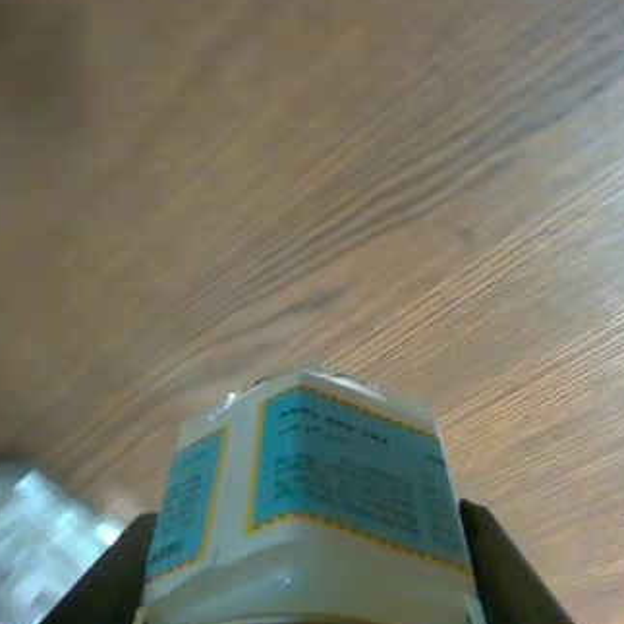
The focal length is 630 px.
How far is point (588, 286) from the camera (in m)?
0.220
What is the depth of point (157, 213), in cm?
23.3
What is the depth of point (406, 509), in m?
0.076
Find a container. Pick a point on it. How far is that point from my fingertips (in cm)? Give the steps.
Where the fingertips would meet: pixel (271, 548), depth ≈ 9.5 cm
Container: pixel (310, 565), depth ≈ 6.7 cm
Forward = object depth − fingertip depth = 6.7 − 9.5 = -2.8 cm
Right of the fingertips ≈ 0.4 cm
Down from the fingertips ≈ -0.9 cm
Total distance = √(forward² + right² + down²) = √((-2.8)² + 0.4² + (-0.9)²) = 3.0 cm
